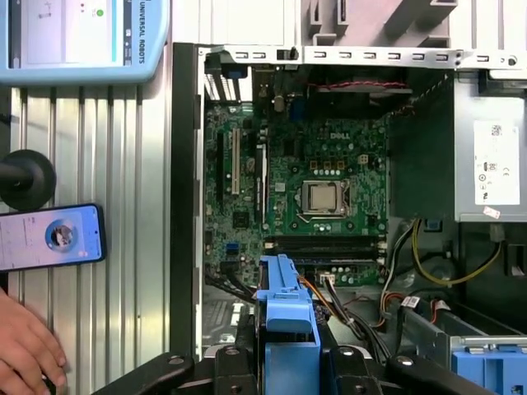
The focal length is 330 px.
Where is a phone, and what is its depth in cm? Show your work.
Position in the image: (55, 236)
Endpoints: (48, 209), (54, 266)
Apparent size = sqrt((54 - 48)^2 + (266 - 209)^2) = 57 px
Real size: about 7.6 cm
Distance from the camera = focal length * real size / apparent size = 330 * 7.6 / 57 = 44.0 cm
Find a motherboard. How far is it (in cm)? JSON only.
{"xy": [295, 188], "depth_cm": 43.7}
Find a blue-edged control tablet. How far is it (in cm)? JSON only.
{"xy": [59, 41], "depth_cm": 42.3}
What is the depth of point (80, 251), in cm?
43.2
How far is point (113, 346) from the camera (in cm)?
44.5
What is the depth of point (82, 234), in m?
0.432
